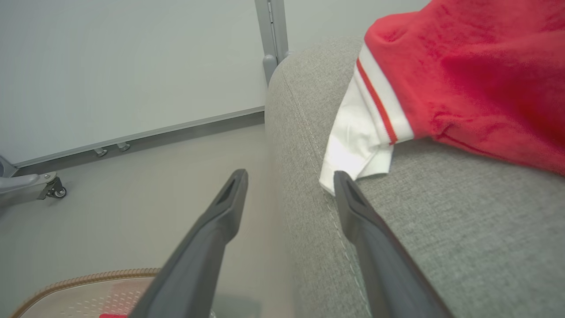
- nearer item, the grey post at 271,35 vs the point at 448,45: the point at 448,45
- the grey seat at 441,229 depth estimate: 9.8 cm
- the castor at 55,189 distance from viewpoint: 63.9 cm
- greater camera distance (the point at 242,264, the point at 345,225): the point at 242,264
